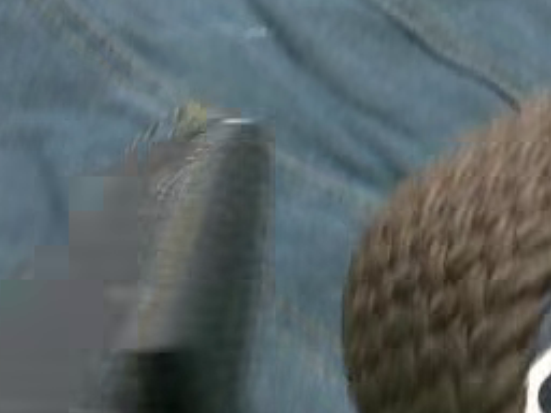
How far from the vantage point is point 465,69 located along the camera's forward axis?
0.922 feet

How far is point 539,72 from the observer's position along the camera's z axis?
27.4 centimetres

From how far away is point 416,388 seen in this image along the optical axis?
0.071 meters

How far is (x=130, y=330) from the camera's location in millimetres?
62

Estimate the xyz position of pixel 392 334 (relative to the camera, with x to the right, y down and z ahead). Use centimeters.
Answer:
(1.0, 1.1, 7.4)

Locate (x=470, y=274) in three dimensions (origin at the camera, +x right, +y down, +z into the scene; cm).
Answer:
(1.6, 0.6, 7.1)

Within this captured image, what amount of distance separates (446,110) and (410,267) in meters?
0.198

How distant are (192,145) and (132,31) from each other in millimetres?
237

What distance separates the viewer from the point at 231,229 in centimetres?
7.8

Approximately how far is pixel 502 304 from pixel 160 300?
0.088 ft

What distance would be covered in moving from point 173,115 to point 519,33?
12.4 cm

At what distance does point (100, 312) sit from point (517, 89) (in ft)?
0.751

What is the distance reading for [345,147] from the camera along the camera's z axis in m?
0.257

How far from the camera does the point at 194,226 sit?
0.072m

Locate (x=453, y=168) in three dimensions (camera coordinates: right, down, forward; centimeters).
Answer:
(1.7, -0.4, 8.2)

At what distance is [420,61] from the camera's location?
0.942 feet

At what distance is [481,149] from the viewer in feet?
0.269

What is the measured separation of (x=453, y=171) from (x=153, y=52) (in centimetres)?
23.2
